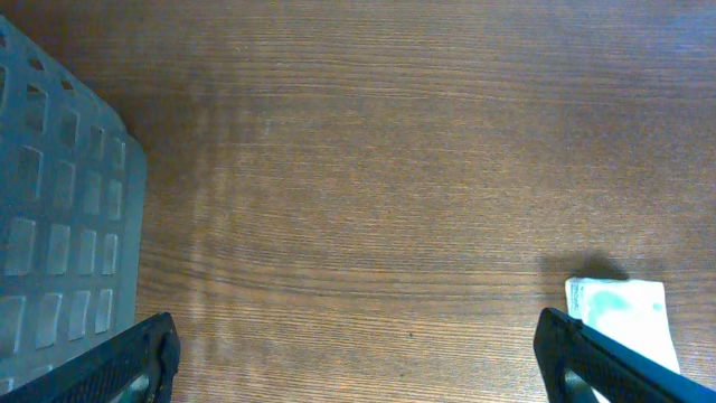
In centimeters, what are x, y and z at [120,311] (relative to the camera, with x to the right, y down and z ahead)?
(-17.5, 8.0, 26.3)

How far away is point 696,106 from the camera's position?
0.946 ft

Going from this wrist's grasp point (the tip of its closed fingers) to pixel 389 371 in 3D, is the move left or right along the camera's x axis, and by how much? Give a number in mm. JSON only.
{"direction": "right", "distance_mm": 23}

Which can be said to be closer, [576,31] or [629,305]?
[629,305]

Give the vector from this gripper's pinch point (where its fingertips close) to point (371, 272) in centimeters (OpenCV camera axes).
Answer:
(1.0, 2.0, 18.3)

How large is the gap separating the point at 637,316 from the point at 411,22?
28.4 centimetres

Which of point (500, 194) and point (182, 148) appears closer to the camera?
point (500, 194)

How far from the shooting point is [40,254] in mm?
190

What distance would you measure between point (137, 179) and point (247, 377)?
180 mm

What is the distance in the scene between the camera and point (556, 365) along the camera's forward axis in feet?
0.272

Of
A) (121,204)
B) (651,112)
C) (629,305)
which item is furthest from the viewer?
(651,112)

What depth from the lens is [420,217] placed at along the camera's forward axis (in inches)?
11.22

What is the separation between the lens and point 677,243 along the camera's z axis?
0.268 meters

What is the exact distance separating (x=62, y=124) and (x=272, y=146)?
0.139 meters

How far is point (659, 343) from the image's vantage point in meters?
0.243

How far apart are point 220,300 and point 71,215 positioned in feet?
0.379

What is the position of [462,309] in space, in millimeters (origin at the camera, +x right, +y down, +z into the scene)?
(76, 79, 269)

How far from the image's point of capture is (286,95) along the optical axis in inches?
12.35

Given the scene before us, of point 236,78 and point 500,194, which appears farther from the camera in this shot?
point 236,78

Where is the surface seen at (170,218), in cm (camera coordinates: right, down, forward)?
(-15.6, 1.3, 29.7)

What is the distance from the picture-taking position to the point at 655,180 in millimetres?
279

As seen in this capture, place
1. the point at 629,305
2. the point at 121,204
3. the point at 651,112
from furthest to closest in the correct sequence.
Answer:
the point at 651,112 → the point at 121,204 → the point at 629,305

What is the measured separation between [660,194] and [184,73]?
0.408 m

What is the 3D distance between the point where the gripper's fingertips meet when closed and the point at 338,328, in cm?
18.7

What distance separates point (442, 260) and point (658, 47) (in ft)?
0.841

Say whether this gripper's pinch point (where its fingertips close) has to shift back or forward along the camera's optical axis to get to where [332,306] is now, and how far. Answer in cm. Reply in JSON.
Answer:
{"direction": "forward", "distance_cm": 18.0}

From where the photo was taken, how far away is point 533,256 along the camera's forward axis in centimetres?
27.3
